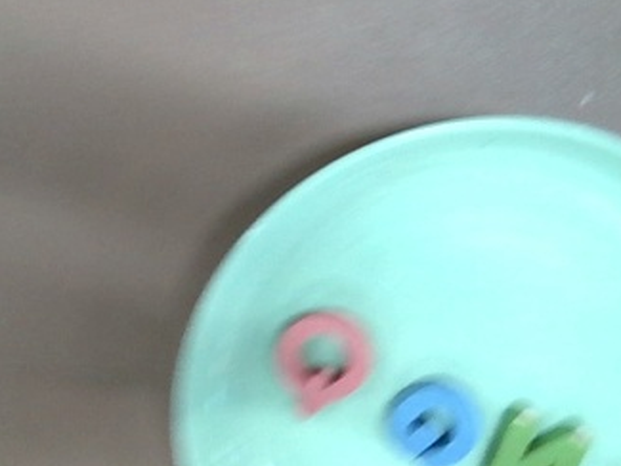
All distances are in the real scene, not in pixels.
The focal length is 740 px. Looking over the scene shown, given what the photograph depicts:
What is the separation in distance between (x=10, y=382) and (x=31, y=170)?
0.078m

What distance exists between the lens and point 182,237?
25.3cm

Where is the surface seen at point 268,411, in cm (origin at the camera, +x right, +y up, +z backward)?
(-1.5, -6.2, -25.5)

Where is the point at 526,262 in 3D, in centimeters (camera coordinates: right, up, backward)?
(7.2, -1.0, -25.0)

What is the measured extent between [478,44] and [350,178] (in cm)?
6.1

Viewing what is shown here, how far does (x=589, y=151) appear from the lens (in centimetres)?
23.6

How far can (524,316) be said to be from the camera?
0.832ft

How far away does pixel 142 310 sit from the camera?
0.844 ft

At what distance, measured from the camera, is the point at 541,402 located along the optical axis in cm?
25.9

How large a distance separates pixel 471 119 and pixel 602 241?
0.059 meters

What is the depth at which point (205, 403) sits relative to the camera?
0.245 m

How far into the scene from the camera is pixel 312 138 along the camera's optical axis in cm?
24.8

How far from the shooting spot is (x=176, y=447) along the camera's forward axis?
0.267m

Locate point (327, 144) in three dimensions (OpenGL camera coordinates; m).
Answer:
(0.005, 0.029, -0.248)

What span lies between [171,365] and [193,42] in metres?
0.112

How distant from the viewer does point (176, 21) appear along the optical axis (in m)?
0.240

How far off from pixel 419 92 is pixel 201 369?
0.116 m

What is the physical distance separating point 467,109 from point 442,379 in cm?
9.2
